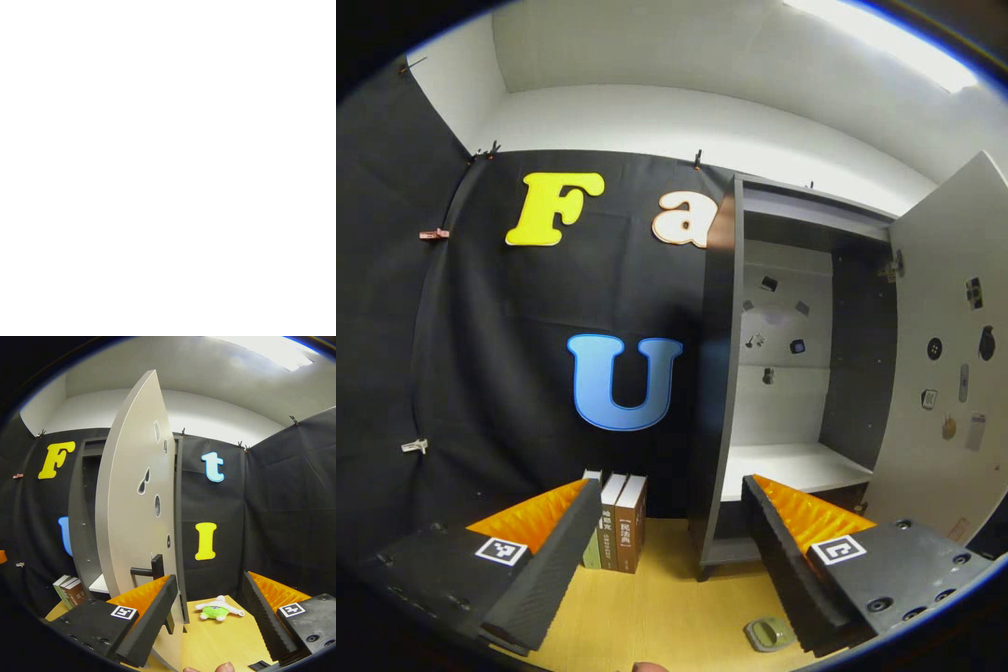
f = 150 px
point [273, 462] further from lens than point [177, 554]
Yes.
From this vantage point, how far off is point [185, 500]?
Approximately 995 millimetres.
Depth to point [261, 567], please.
Approximately 867 millimetres.
